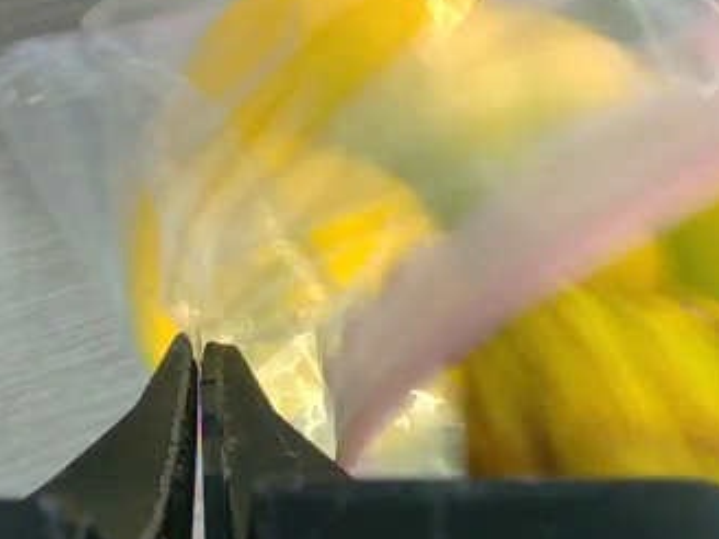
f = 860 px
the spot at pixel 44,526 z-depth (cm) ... 3
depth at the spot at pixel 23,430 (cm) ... 37
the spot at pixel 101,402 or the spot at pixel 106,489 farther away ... spot at pixel 101,402
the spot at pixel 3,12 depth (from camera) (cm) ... 32
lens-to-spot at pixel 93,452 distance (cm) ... 9
